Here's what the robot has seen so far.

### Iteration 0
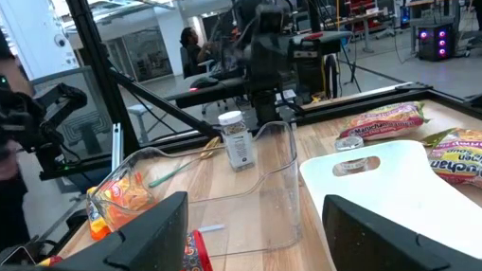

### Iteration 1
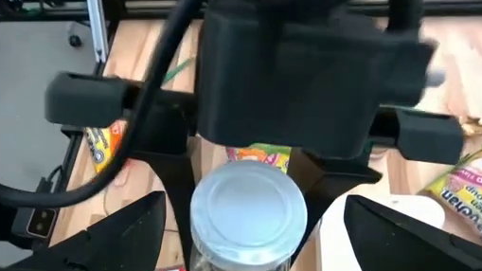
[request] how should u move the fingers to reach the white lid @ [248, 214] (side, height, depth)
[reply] left by 0.3cm; down by 0.5cm; forward by 0.3cm
